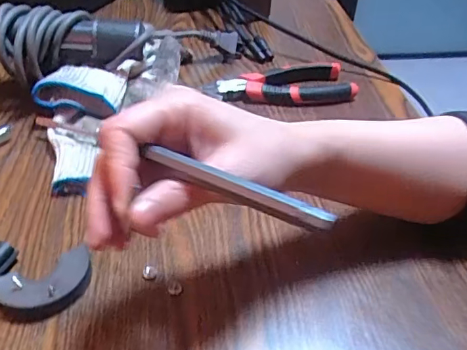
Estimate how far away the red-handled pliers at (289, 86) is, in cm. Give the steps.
Edge pixels: (202, 91), (355, 82)
True span across the view ≈ 16.3 cm
Span in the image = √((355 − 202)² + (91 − 82)²) = 153 px
Focal length ≈ 480 px
Distance from the camera = focal length × true span / span in the image = 480 × 16.3 / 153 = 51.1 cm
